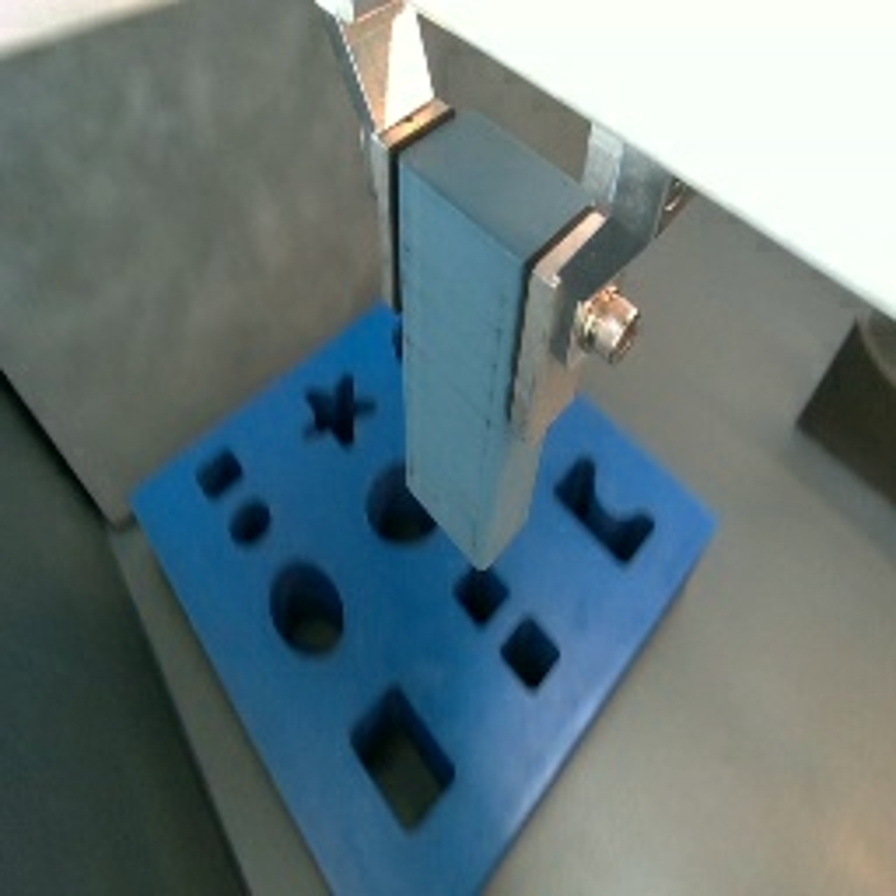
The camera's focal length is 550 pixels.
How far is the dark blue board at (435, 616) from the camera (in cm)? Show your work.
Real size ≈ 22.6 cm
Endpoints: (234, 415), (568, 749)
Apparent size = √((568 - 234)² + (749 - 415)²) = 472 px
Distance from the camera = focal length · real size / apparent size = 550 · 22.6 / 472 = 26.3 cm
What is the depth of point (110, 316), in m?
0.333
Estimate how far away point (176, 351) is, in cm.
35.2
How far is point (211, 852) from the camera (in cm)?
24.6
